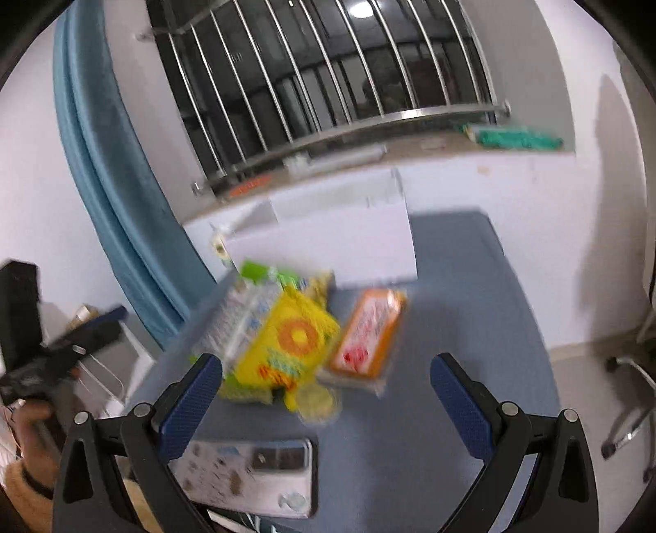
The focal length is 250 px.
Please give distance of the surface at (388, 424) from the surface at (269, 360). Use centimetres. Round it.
Roughly 13 cm.
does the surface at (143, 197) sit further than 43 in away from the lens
No
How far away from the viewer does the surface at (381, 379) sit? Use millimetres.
The camera is 230 mm from the surface at (381, 379).
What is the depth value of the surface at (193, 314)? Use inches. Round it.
The camera is 18 in from the surface at (193, 314).
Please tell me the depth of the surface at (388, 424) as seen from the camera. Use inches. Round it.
I'd estimate 8 in.
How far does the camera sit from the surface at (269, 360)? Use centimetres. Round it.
Roughly 24 cm.
